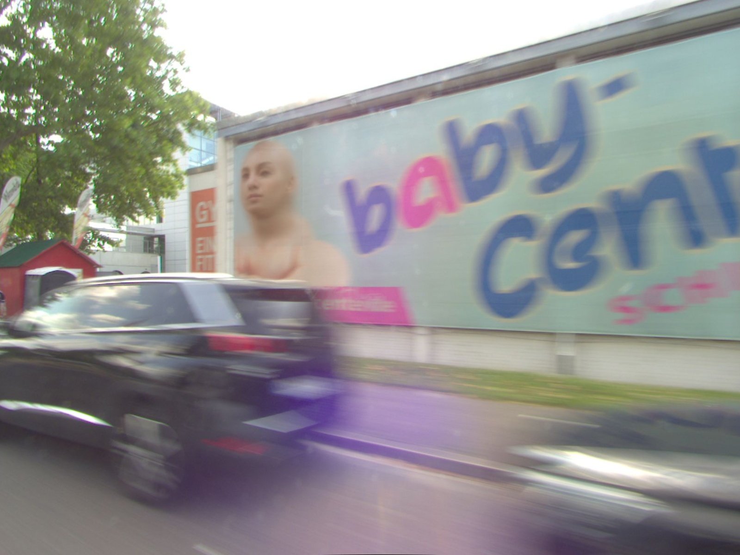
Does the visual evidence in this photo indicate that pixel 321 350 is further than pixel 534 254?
No

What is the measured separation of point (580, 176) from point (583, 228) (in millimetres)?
1157

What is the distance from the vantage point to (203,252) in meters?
20.2

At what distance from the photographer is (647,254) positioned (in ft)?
31.5

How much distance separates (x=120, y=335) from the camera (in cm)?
364

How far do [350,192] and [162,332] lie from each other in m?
10.8

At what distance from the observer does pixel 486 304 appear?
450 inches

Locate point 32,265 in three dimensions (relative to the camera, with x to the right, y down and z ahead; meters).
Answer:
(-11.96, -0.39, 16.33)

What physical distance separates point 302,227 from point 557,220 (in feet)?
25.6

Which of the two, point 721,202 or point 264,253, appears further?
point 264,253

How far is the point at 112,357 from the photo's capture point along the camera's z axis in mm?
3508

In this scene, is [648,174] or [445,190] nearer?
[648,174]

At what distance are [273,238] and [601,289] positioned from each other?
1007cm

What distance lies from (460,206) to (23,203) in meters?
21.1

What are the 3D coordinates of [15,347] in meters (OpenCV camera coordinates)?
(-3.44, 0.65, 4.46)

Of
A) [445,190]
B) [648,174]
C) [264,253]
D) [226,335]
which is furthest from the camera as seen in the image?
[264,253]

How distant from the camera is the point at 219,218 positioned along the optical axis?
16.4 meters

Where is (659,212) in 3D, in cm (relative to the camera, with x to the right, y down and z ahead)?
(609, -132, 947)

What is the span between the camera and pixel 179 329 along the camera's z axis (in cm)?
342

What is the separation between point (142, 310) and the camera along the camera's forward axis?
3.62 meters

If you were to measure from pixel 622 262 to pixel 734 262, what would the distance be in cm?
194

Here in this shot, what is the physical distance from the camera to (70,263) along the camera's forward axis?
17366 millimetres

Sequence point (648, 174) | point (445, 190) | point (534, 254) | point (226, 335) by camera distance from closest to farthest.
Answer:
point (226, 335) → point (648, 174) → point (534, 254) → point (445, 190)
